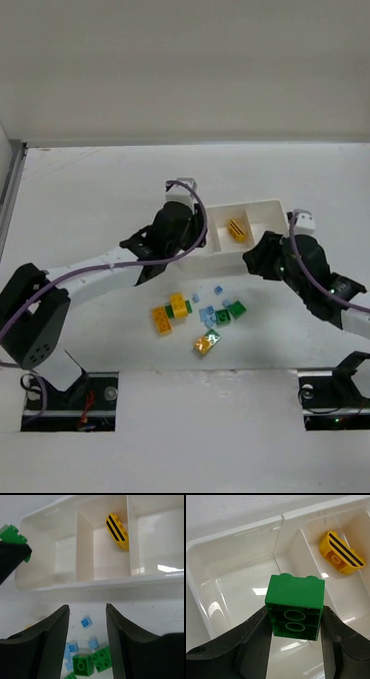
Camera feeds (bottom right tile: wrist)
Operator: Find the distance between the white tray at (192, 557) and the camera.
A) 0.05m B) 0.07m C) 0.11m D) 0.17m
Robot: D) 0.17m
Operator: I need the width of the green lego at (296, 606).
A) 0.12m B) 0.03m C) 0.23m D) 0.06m
Robot: B) 0.03m
Operator: How much distance separates the camera from the green lego at (296, 606)?
A) 0.12m B) 0.22m
Robot: A) 0.12m
